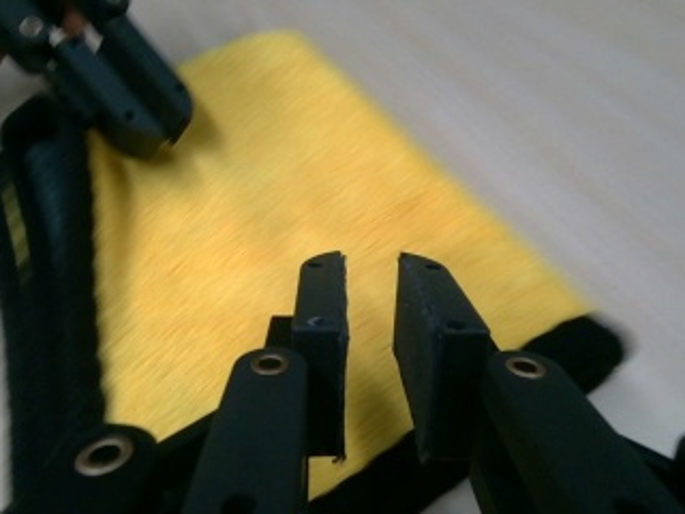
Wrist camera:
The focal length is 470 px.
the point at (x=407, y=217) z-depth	17 cm
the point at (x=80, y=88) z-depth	15 cm
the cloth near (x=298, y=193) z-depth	18 cm
